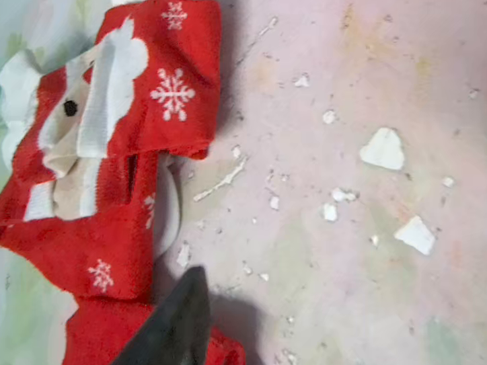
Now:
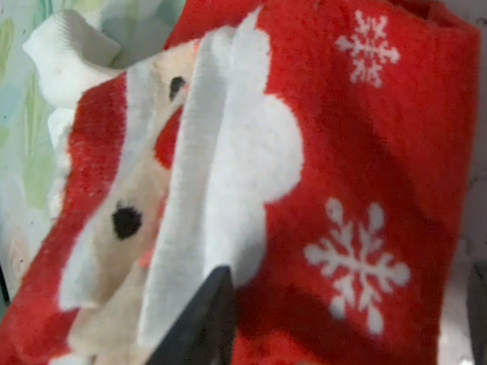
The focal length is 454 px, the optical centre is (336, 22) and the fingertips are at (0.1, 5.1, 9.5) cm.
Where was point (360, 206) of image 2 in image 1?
[172, 70]
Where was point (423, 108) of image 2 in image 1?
[198, 32]
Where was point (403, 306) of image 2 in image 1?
[193, 105]
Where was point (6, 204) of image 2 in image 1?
out of view
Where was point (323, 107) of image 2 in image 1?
[155, 37]
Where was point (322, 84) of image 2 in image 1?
[154, 26]
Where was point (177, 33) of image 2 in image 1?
[93, 45]
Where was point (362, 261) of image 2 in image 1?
[174, 91]
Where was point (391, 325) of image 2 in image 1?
[189, 115]
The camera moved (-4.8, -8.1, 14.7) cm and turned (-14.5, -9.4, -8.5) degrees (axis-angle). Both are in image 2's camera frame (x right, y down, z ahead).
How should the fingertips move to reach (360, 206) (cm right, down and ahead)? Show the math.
Match in image 1: (172, 70)
Lens distortion: small
Corrected for the turn = (172, 70) rotated by (14.5, 9.4, 8.5) degrees = (254, -64)
Parallax in y = -64 - 206 = -270 px
Pixels from centre = -64 - 22 = -86 px
Depth = (focal length * move down - pixels from centre * move ahead) / parallax = (454 * (-8.1) - (-86) * 14.7) / (-270) = (-3677.4 - (-1264.2)) / (-270) = -2413.2 / (-270) = 8.9 cm
Right of the camera ≈ 0.5 cm
Down from the camera ≈ 3.4 cm
From the fingertips = (right, down, depth) - fingertips = (0.5, 3.4, 8.9) - (0.1, 5.1, 9.5) = (0.4, -1.7, -0.6) cm
Between the fingers? maybe
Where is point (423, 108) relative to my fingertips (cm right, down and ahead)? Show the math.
Match in image 1: (198, 32)
Lens distortion: small
Corrected for the turn = (198, 32) rotated by (14.5, 9.4, 8.5) degrees = (282, -98)
Parallax in y = -98 - 108 = -206 px
Pixels from centre = -98 - 22 = -120 px
Depth = (focal length * move down - pixels from centre * move ahead) / parallax = (454 * (-8.1) - (-120) * 14.7) / (-206) = (-3677.4 - (-1764)) / (-206) = -1913.4 / (-206) = 9.3 cm
Right of the camera = (x - centre x) * depth / focal length = (423 - 336) * 9.3 / 454 = 1.8 cm
Down from the camera = (y - centre y) * depth / focal length = (108 - 22) * 9.3 / 454 = 1.8 cm
From the fingertips = (right, down, depth) - fingertips = (1.8, 1.8, 9.3) - (0.1, 5.1, 9.5) = (1.7, -3.3, -0.2) cm
Between the fingers? no
